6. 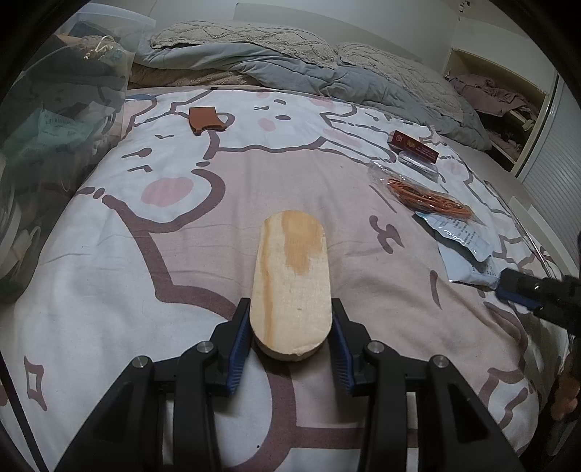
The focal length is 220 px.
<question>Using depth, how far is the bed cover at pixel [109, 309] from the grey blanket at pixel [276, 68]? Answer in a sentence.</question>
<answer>I'd say 0.771 meters.</answer>
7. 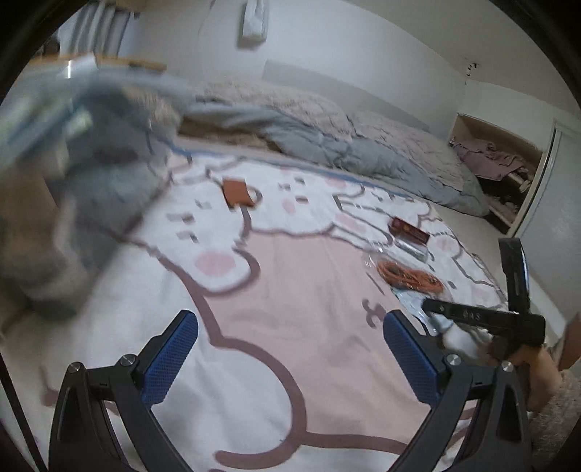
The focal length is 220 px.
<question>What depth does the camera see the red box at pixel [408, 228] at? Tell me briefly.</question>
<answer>Roughly 0.400 meters from the viewpoint.</answer>
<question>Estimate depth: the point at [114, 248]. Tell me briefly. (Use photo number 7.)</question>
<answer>Somewhere near 0.209 meters.</answer>
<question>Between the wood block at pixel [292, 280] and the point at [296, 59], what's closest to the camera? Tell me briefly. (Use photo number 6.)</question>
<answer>the wood block at pixel [292, 280]</answer>
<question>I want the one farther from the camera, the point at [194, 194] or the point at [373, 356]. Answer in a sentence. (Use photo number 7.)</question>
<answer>It's the point at [194, 194].</answer>
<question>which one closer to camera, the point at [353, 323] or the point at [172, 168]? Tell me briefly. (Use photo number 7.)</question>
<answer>The point at [353, 323], it seems.</answer>
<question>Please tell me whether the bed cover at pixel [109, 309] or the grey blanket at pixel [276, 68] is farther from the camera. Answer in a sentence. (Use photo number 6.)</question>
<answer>It would be the grey blanket.</answer>
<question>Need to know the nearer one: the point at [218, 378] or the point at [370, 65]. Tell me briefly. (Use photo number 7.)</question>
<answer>The point at [218, 378], by the look of it.</answer>
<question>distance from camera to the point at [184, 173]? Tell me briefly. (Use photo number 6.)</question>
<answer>Somewhere near 0.184 meters.</answer>
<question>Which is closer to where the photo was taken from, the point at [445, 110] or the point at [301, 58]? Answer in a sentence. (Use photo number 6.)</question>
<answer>The point at [301, 58] is in front.</answer>
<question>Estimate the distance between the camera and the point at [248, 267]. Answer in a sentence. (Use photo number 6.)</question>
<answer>It's roughly 0.128 meters from the lens.</answer>
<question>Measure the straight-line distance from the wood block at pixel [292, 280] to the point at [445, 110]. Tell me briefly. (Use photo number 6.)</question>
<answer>~1.160 meters</answer>
